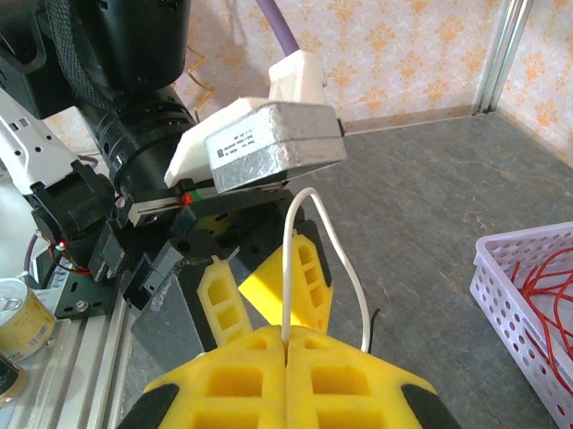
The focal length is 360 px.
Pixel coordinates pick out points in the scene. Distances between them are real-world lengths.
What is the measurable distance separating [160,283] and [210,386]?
3.70 inches

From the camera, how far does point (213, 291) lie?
0.150m

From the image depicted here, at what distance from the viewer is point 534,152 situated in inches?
24.93

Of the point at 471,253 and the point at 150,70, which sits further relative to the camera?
the point at 471,253

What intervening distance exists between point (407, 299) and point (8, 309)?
1.464ft

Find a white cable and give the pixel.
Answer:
(287, 276)

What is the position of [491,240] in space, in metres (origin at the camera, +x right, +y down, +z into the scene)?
(0.220, 0.028, 0.385)

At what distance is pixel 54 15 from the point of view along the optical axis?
0.159m

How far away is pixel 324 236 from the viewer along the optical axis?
0.519 metres

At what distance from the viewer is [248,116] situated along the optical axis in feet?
0.419

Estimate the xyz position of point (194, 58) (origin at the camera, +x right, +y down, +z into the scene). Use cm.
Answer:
(-16.7, -28.4, 65.3)

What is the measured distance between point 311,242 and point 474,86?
76.0cm

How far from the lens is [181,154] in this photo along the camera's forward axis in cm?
16.2

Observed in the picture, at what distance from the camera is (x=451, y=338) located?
393mm

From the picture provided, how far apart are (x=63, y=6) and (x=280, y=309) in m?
0.173

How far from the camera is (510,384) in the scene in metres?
0.354

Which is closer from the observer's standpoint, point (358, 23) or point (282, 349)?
point (282, 349)

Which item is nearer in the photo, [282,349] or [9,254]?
[282,349]
